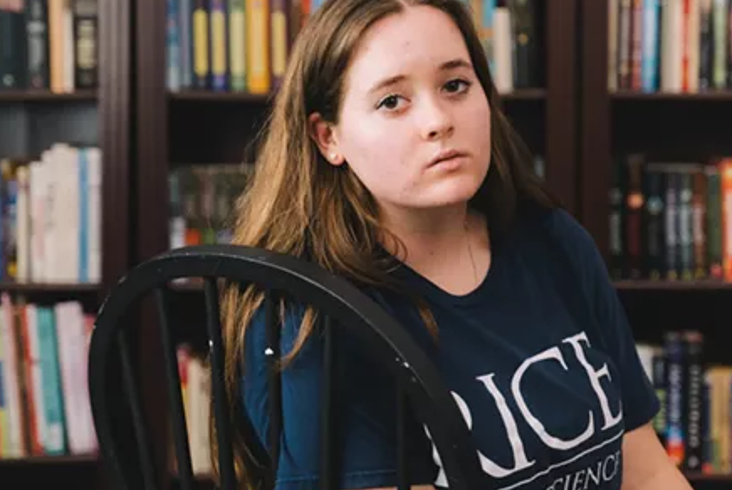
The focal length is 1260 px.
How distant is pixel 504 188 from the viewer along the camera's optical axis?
4.23 feet

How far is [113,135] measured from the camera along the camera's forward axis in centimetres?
252

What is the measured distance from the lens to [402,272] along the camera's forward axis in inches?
46.0

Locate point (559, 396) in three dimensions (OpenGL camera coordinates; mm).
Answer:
(176, -138, -1143)

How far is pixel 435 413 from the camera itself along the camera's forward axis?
816mm

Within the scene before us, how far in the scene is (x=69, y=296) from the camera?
283 centimetres

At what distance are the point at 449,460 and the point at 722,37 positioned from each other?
1.89m

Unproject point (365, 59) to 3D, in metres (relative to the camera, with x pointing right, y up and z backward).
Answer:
(0.00, 0.16, -1.10)

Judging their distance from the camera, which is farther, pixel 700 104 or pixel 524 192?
pixel 700 104

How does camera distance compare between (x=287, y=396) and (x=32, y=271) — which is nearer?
(x=287, y=396)

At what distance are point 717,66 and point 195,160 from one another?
1.14 metres

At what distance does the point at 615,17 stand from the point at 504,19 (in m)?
0.22

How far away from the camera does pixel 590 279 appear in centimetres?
131

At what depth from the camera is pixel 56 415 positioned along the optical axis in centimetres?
258

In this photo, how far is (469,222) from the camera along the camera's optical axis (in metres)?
1.27

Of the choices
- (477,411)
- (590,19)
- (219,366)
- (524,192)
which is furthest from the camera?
(590,19)

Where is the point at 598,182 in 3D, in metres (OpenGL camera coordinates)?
(0.46, 0.12, -2.48)

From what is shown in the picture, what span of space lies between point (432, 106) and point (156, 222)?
154 centimetres

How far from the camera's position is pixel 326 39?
1.13 m

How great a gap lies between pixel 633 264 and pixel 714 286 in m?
0.17

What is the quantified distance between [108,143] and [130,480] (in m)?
1.59

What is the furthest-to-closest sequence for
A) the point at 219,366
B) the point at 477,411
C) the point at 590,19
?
the point at 590,19
the point at 477,411
the point at 219,366

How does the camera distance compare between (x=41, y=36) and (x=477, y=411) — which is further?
(x=41, y=36)
